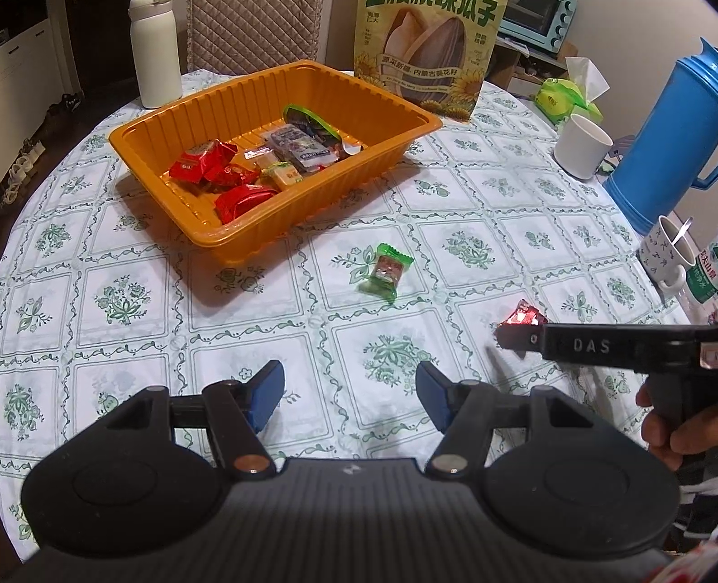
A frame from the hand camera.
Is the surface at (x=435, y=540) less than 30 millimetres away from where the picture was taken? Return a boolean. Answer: False
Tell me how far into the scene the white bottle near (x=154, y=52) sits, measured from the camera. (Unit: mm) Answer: ~310 millimetres.
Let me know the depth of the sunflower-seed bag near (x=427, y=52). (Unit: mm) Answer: ~370 millimetres.
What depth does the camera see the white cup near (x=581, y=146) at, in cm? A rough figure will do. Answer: ~40 centimetres.
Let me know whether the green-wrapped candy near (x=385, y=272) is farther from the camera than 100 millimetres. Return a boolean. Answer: True
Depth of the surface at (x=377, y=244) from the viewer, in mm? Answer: ~289 millimetres.
